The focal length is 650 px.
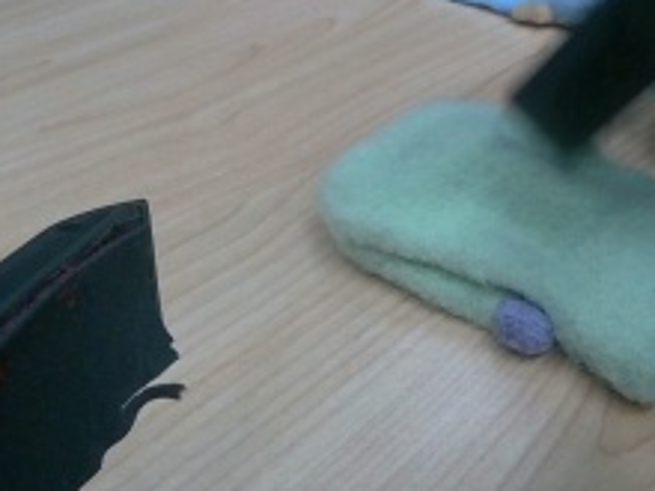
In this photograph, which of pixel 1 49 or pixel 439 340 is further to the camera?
pixel 1 49

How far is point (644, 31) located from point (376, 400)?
101 mm

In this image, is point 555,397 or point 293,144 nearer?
point 555,397

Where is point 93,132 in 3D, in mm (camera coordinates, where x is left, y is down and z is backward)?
(88, -44, -257)

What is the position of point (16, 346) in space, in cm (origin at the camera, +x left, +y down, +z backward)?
(3.0, 1.0, -6.7)

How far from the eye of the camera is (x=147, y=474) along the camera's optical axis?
0.494ft

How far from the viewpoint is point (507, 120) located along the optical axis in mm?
185

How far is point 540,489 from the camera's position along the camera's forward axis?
0.446 feet

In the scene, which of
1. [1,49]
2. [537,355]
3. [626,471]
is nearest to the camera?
[626,471]

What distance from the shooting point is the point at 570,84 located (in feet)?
0.449

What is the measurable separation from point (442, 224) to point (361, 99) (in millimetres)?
105

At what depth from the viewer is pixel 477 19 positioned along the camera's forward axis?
30.1 centimetres

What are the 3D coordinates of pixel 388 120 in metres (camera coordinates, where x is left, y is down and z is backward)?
(-0.024, -0.048, -0.245)

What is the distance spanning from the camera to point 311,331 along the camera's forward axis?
17.4 centimetres

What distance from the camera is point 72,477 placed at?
0.075m

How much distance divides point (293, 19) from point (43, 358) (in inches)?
10.92

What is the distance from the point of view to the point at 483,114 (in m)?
0.188

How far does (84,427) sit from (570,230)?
12.4 cm

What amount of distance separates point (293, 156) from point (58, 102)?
112 mm

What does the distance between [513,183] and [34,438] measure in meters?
0.134

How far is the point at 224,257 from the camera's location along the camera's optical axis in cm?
19.8

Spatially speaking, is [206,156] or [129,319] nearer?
[129,319]

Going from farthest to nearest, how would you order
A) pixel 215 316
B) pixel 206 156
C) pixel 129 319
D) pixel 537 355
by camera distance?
pixel 206 156
pixel 215 316
pixel 537 355
pixel 129 319
